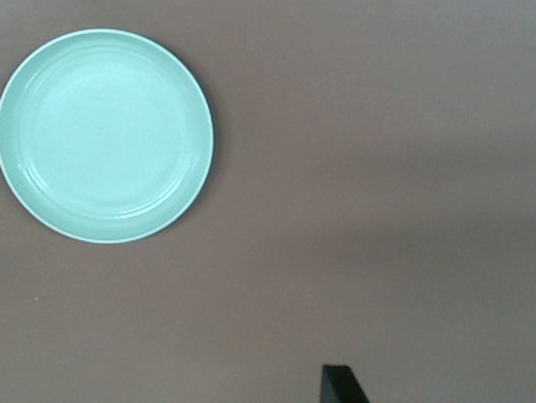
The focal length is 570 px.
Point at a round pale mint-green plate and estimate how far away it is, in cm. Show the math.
Location: (103, 125)
Edges: (104, 30), (104, 242)
Size in pixels = 242 - 30 = 212 px
Physical size ≈ 19.8 cm
Depth = focal length · physical size / size in pixels = 570 · 19.8 / 212 = 53.2 cm
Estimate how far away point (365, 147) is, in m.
0.54
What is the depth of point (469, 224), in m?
0.56
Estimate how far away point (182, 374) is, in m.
0.60
